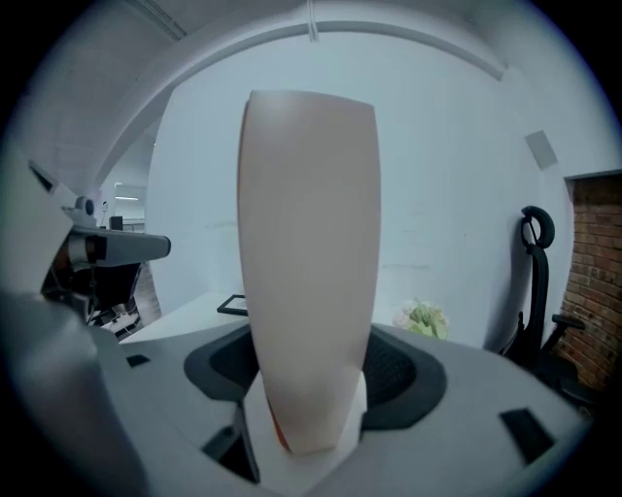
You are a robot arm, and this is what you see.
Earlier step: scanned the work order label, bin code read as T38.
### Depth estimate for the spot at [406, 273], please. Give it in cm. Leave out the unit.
42.5

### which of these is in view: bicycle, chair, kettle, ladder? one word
Chair

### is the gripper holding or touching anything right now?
It looks to be holding a tall, pale, smooth-faced object upright between its fingers.

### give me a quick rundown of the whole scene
Fisheye view of a white-walled room, with a tall pale panel-like object filling the middle of the frame above the grey and black gripper. A white surface behind it has a dark-edged flat item and a pale green and white flower-like bunch. There's a black chair and a brick section on the right, and an opening to another area on the left.

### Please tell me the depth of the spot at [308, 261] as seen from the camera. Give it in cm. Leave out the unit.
5.7

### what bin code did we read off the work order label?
The bin code was T38.

